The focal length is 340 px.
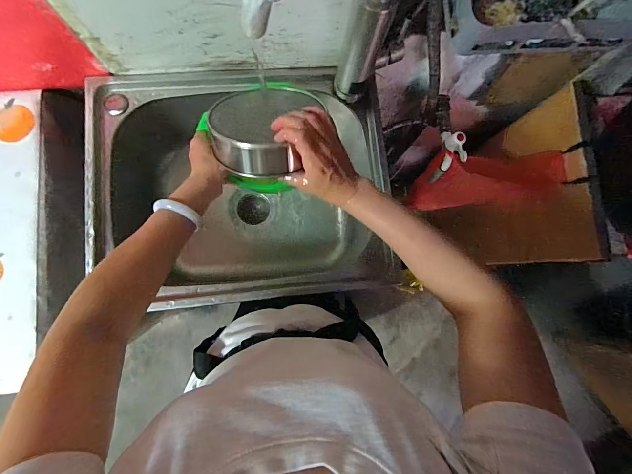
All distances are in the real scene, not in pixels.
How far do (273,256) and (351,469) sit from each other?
1.818 feet

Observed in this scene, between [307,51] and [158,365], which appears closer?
[307,51]

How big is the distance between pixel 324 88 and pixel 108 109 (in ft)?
1.202

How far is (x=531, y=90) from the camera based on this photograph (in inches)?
28.87

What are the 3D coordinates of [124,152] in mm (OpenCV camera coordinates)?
(-332, -146, 584)

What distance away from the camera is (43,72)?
54.8 cm

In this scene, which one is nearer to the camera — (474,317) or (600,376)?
(474,317)

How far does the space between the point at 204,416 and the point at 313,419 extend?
8.0 cm

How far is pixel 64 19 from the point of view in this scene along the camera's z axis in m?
0.438

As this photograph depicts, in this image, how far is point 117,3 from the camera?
1.404 ft

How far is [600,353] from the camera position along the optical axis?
1.092 metres

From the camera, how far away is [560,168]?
2.157 feet

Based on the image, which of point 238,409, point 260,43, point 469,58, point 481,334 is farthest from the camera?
point 469,58

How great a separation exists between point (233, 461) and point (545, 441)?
0.687 ft

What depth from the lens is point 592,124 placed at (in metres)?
0.693

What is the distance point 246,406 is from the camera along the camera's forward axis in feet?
0.840

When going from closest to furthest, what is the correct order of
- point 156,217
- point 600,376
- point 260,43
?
point 156,217 → point 260,43 → point 600,376

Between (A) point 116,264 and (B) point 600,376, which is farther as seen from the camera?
(B) point 600,376

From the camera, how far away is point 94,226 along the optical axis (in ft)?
1.727

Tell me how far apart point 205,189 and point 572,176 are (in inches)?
26.32

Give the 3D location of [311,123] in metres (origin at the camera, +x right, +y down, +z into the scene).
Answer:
(-0.005, -0.129, 0.384)

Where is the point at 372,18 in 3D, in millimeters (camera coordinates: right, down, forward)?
(70, -272, 419)
